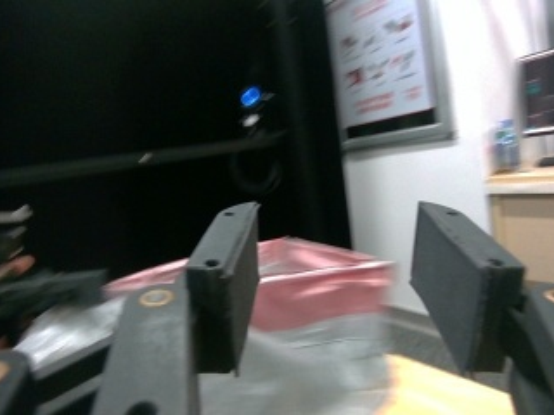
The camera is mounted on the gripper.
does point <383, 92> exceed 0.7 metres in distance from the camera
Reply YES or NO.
YES

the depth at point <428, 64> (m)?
approximately 1.48 metres

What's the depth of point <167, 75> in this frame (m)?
approximately 1.49 metres

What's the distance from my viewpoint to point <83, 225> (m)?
approximately 1.35 metres

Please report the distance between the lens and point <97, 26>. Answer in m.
approximately 1.34 metres

